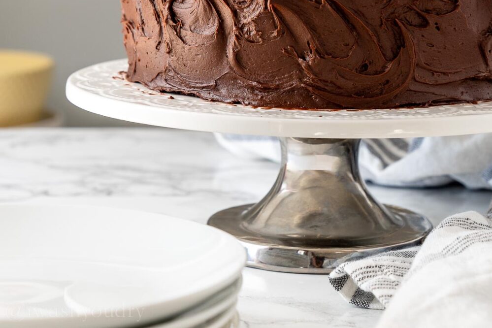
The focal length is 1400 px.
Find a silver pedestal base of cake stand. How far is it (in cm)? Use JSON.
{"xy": [317, 212], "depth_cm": 93.8}
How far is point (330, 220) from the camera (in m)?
0.936
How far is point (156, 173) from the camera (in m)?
1.126
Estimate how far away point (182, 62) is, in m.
0.927
